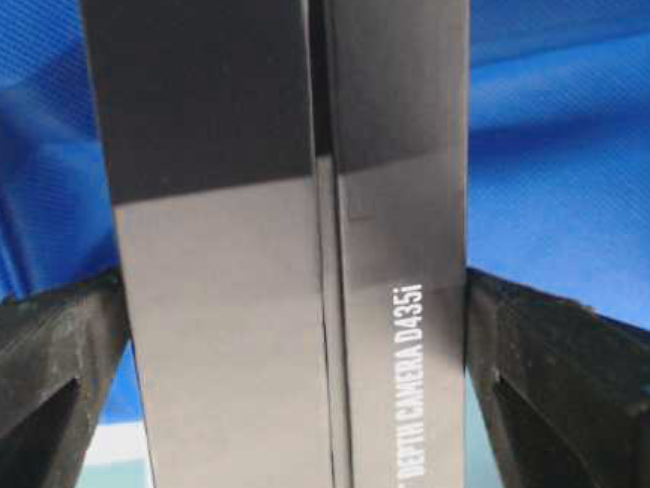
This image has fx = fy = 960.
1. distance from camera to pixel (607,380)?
Estimated at 0.105 m.
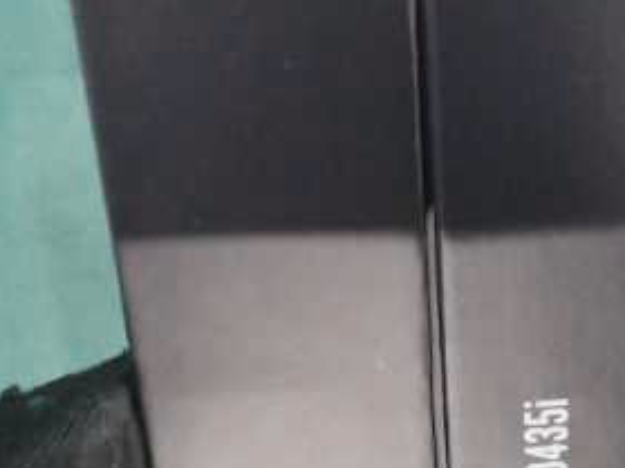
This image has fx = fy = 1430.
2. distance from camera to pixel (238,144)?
Estimated at 0.138 m.
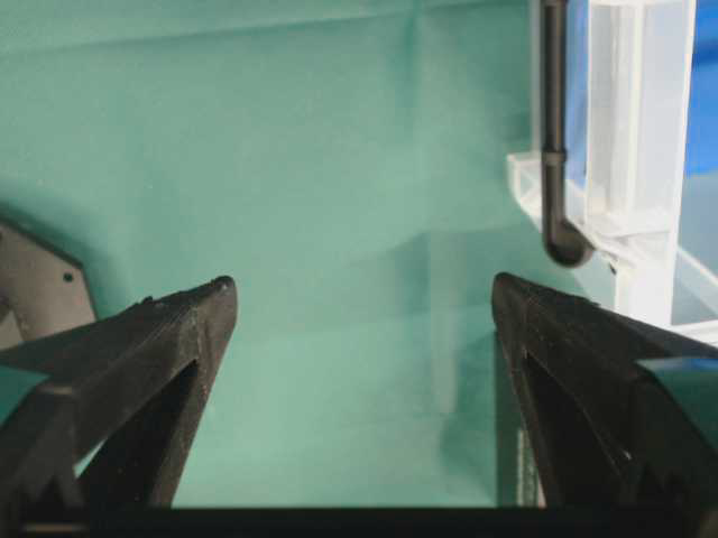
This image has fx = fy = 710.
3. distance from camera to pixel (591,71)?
Estimated at 0.216 m.
